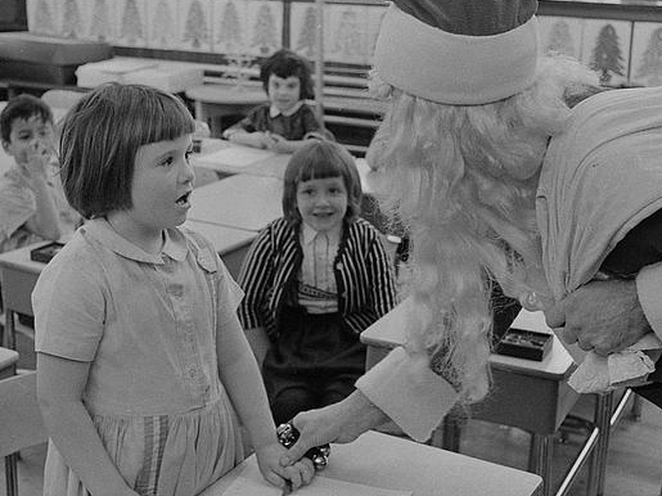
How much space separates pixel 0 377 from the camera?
2.52m

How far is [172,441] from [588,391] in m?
0.78

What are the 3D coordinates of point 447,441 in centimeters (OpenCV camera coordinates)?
(30, 50, 287)

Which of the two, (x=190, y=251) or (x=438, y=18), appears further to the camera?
(x=190, y=251)

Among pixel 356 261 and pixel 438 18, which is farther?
pixel 356 261

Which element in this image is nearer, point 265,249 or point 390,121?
point 390,121

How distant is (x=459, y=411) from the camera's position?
2.39m

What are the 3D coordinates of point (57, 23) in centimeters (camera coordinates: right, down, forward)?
(-209, -171, 839)

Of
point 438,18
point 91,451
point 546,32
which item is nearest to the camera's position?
point 438,18

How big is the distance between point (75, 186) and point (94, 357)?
0.28 m

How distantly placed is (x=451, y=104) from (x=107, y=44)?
23.5 feet

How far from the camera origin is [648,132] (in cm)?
129

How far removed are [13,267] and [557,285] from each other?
2.33m

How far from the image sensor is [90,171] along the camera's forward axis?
178 cm

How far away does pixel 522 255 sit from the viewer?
5.00 ft

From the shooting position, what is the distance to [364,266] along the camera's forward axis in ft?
10.2

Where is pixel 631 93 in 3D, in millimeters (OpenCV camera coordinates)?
(371, -191, 1395)

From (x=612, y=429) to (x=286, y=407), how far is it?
4.24 feet

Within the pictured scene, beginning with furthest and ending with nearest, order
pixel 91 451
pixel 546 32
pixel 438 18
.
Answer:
pixel 546 32 > pixel 91 451 > pixel 438 18

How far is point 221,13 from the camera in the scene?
25.4ft

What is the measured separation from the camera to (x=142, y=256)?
71.7 inches

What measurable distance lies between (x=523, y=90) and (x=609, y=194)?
0.74 feet

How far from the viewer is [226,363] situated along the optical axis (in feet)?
6.52
